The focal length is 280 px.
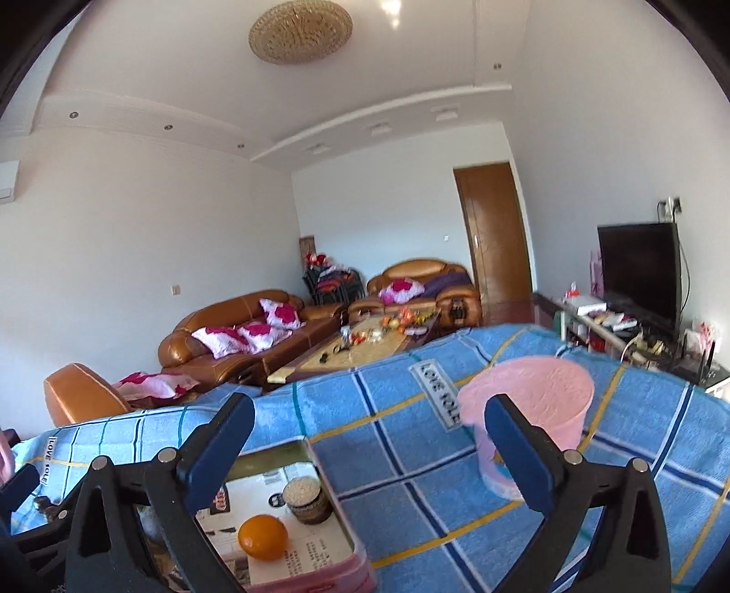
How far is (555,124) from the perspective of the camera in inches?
74.00

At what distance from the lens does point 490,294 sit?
3914 millimetres

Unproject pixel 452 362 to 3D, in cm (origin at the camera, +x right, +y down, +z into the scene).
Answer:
(10.4, 5.9, 32.9)

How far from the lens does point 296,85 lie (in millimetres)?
2064

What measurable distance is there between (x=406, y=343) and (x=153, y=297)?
88.40 inches

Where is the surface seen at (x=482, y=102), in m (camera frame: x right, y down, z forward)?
(1.503, -2.790, 2.689)

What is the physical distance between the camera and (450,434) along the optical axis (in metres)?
0.253

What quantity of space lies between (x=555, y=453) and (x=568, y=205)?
10.599 feet

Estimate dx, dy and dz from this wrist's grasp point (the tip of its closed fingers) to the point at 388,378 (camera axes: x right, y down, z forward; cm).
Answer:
(2.2, 3.7, 18.5)

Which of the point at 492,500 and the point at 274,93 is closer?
the point at 492,500

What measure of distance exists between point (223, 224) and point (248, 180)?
2.967ft

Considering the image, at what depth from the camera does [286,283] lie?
3.953 metres

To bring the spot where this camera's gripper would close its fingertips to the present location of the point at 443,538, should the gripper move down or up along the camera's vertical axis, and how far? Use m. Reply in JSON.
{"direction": "down", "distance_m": 0.120}

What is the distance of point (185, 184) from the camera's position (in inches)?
92.91

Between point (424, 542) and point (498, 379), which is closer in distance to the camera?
point (424, 542)

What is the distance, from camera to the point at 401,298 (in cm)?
329.4

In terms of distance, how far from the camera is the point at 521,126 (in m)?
2.650

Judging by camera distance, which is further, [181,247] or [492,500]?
[181,247]

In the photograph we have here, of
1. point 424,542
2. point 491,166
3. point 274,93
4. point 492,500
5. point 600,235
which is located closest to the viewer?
point 424,542

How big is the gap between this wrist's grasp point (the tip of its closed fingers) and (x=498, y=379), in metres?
0.127

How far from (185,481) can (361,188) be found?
14.747 feet

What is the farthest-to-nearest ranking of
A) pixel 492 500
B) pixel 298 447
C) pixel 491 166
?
pixel 491 166
pixel 298 447
pixel 492 500

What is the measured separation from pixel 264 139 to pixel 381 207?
6.602 feet

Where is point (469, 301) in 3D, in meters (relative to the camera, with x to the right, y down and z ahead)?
(1.118, -0.138, 2.947)

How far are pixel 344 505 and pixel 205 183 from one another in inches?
138.72

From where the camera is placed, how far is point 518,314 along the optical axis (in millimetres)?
3290

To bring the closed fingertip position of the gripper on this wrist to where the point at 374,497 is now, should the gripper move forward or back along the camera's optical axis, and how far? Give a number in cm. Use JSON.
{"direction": "forward", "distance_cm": 7.3}
